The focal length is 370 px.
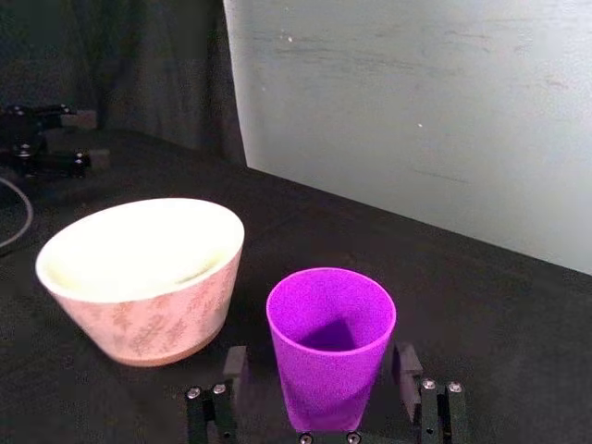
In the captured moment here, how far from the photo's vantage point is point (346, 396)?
16.8 centimetres

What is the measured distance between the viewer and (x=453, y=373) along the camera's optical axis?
254 millimetres

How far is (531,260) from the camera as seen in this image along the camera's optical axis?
358mm

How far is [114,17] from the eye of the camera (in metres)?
0.757

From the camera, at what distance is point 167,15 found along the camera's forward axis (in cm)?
79.7

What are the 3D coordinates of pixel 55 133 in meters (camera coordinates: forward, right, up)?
(0.785, -0.523, 0.193)

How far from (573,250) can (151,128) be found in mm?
908

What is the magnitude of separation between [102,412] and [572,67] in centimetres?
68.4

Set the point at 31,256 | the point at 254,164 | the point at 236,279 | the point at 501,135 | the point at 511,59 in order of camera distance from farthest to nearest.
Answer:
the point at 254,164 > the point at 501,135 > the point at 511,59 > the point at 31,256 > the point at 236,279

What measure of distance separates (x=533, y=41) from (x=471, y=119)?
0.451 feet

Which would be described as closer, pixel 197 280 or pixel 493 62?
pixel 197 280

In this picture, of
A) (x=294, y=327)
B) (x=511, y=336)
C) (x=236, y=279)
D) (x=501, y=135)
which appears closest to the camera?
(x=294, y=327)

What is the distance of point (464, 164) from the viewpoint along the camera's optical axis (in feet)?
2.166

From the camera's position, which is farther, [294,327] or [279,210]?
[279,210]

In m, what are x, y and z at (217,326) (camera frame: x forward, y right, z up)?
(0.260, -0.055, -0.074)

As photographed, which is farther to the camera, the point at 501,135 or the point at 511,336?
the point at 501,135

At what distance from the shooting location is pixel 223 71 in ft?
2.697

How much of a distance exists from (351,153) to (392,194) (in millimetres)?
129

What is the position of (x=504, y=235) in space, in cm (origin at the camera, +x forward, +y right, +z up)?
(66.3, 38.4, -2.4)

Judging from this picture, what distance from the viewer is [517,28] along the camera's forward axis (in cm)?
53.9

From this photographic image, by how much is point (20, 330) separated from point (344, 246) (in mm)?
292

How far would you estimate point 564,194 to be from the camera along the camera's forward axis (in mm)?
580

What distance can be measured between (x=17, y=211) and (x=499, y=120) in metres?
0.724
